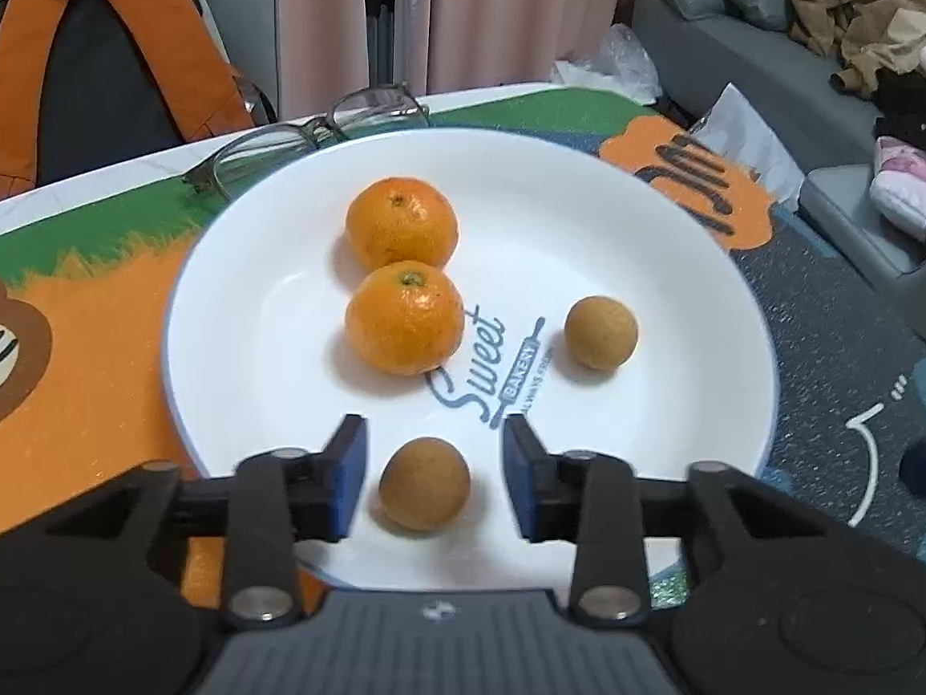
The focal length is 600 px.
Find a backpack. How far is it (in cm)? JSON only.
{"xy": [70, 75], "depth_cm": 44.1}
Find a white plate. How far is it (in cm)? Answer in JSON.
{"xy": [556, 227], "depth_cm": 25.4}
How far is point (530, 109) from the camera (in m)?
0.366
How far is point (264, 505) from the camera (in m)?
0.081
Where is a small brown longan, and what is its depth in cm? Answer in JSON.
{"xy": [600, 332], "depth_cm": 20.3}
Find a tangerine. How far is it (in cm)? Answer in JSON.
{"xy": [404, 318], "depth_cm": 18.9}
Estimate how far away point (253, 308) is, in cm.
20.3
